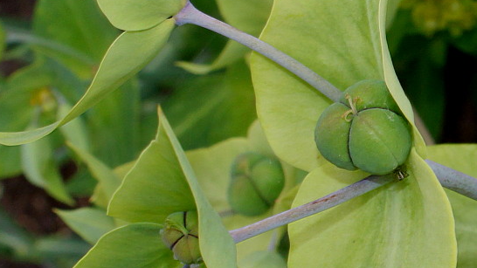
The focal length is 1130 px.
In the real world, how long is the thick plant stem at (258, 47), in m? Reply in plain English.
From one end to the other, the thick plant stem at (258, 47) is roughly 0.027 m.
Looking at the unripe fruit pod at (364, 130), how wide is it, in m? Reply in plain English.
The unripe fruit pod at (364, 130) is roughly 0.014 m across.
dist the thick plant stem at (258, 47) to the unripe fruit pod at (364, 130), in m? Reply in plain English.
The real-world distance between the thick plant stem at (258, 47) and the unripe fruit pod at (364, 130) is approximately 0.021 m.
How much distance separates the camera from the thick plant stem at (258, 47), in m? Reply in plain English.
The z-distance from the camera to the thick plant stem at (258, 47) is 0.169 m.
Give the depth of the unripe fruit pod at (364, 130) relative to the camera. Measure in m. Reply in plain English.
The depth of the unripe fruit pod at (364, 130) is 0.161 m.
